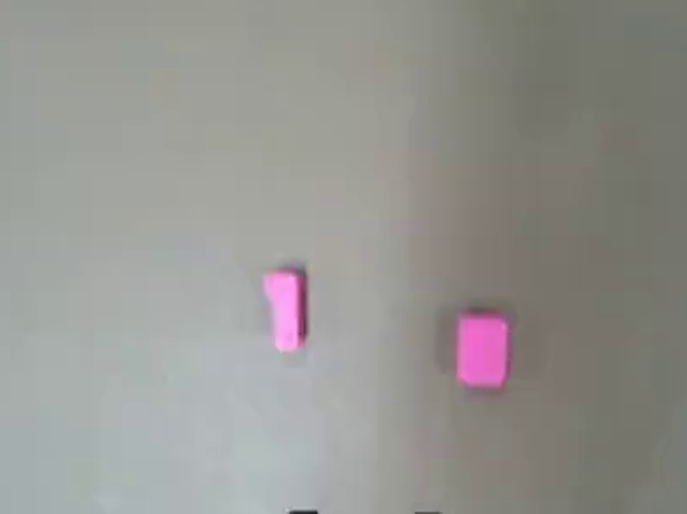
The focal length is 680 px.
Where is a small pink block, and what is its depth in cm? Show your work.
Pixel: (483, 331)
Edge pixels: (483, 314), (483, 387)
Size in the image = 387 - 314 = 73 px
Real size ≈ 3.6 cm
Depth = focal length * real size / size in the image = 680 * 3.6 / 73 = 33.5 cm
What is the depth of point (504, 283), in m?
0.33
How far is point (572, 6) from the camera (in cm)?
31.2
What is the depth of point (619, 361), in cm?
33.8
